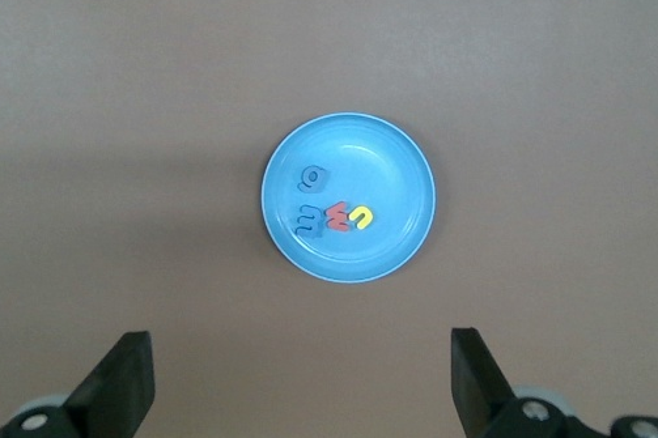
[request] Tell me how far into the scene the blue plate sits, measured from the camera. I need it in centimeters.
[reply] roughly 58.9 cm
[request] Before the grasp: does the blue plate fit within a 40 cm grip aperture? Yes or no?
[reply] yes
